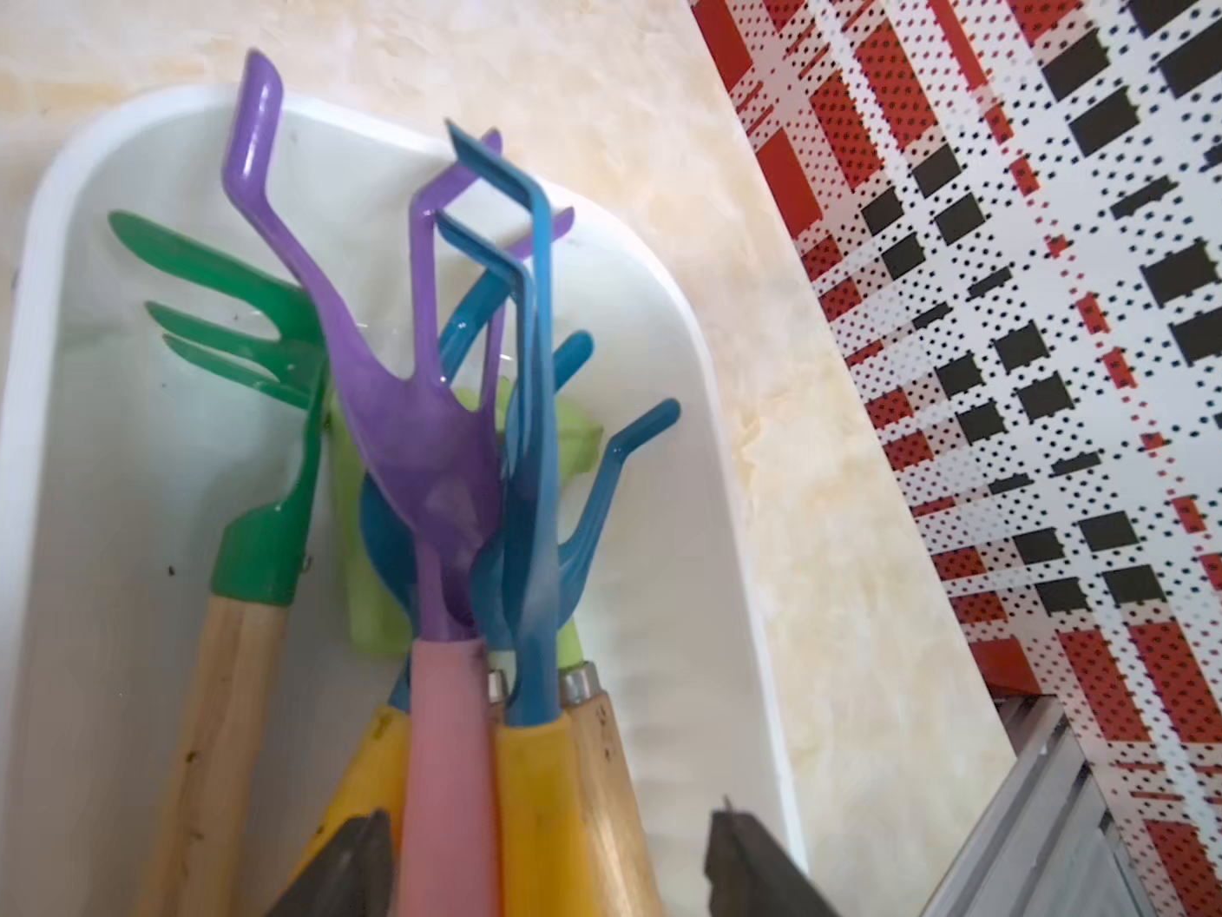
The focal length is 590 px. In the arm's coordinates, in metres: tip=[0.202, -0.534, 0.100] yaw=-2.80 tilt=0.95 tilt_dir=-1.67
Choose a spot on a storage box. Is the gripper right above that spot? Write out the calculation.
Storage box: pixel (19, 505)
Spot straight below the gripper: (456, 822)
Gap right in the image: about -0.081 m
Gap up in the image: about 0.046 m
Image right, in the arm's axes = (cos(yaw), sin(yaw)) = (cos(-2.80), sin(-2.80)) = (-0.942, -0.335)
Image up, in the arm's axes = (-sin(yaw), cos(yaw)) = (0.335, -0.942)
Move = gap right * image right + gap up * image up = -0.081 * (-0.942, -0.335) + 0.046 * (0.335, -0.942) = (0.092, -0.016) m
Target = tip + move = (0.202, -0.534) + (0.092, -0.016) = (0.294, -0.550) m
Length of the move = sqrt(0.092^2 + (-0.016)^2) = 0.093 m
Lined up (within 0.02 m)? 0.093 >= 0.02, so no
